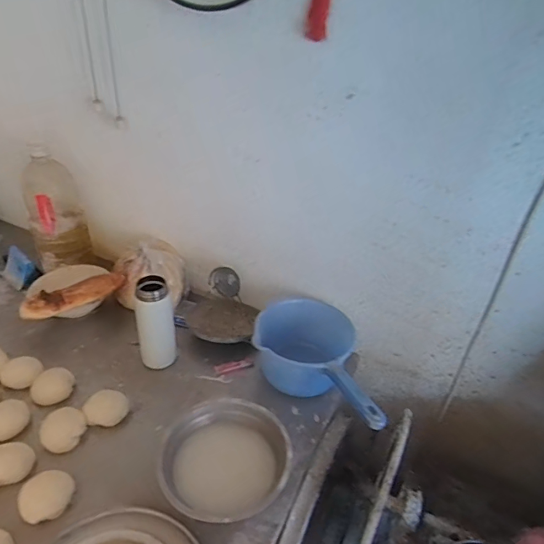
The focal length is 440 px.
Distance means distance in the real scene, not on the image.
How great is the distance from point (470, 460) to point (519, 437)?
0.101m

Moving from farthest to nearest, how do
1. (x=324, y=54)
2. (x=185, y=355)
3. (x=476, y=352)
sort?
(x=185, y=355)
(x=476, y=352)
(x=324, y=54)

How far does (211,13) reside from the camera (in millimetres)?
698

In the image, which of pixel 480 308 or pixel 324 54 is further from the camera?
pixel 480 308

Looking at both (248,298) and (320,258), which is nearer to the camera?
(320,258)

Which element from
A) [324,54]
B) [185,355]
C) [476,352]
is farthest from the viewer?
[185,355]

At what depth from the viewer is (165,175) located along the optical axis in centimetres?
91.5

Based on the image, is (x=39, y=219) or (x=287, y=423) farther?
(x=39, y=219)

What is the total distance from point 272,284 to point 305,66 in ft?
1.435

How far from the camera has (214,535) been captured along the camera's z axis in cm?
60.5

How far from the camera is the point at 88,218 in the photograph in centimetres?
105.5

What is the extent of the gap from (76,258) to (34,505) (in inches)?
22.92

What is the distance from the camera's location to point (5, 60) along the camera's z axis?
0.949 metres

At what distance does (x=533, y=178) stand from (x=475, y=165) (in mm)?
79

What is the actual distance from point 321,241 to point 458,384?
389 millimetres

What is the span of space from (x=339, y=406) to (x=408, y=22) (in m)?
0.628

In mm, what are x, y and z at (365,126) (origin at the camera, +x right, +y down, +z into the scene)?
(146, -228, 689)

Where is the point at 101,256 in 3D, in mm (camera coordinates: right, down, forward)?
(-441, -39, 1137)

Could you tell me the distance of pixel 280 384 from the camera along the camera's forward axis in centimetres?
80.3

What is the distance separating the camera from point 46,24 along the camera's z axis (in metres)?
0.853

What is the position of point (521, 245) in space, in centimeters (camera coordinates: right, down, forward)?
(39.0, -4.1, 69.0)

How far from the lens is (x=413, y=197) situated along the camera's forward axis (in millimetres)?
710

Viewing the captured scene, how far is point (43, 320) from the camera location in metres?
0.917
